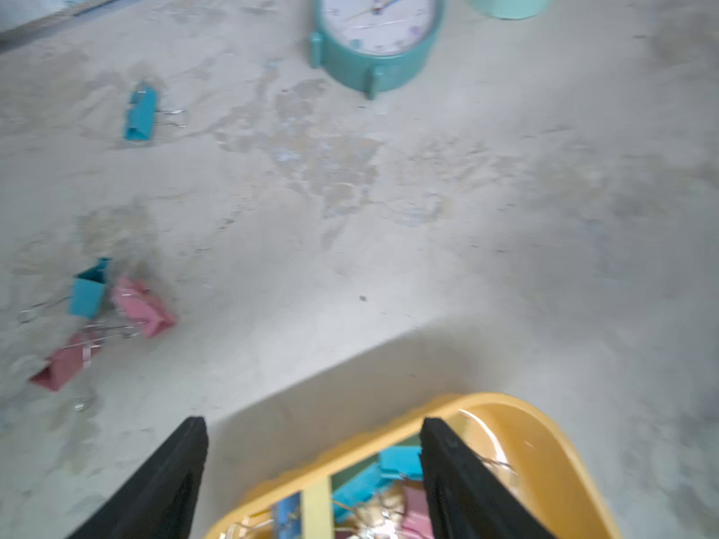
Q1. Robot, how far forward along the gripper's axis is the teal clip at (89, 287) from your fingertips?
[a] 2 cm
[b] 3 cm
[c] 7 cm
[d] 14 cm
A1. d

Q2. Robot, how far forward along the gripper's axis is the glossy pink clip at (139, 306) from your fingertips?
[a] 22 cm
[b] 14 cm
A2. b

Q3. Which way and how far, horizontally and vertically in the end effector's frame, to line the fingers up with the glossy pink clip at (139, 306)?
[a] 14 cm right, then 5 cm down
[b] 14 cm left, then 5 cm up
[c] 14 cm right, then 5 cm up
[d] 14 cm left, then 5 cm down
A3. d

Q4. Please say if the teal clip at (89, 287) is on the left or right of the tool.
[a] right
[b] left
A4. b

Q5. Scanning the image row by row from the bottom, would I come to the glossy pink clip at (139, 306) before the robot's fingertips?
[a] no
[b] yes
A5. a

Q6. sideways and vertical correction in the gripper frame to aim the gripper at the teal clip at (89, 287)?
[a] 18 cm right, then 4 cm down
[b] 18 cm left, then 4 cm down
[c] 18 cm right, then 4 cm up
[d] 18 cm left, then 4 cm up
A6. b

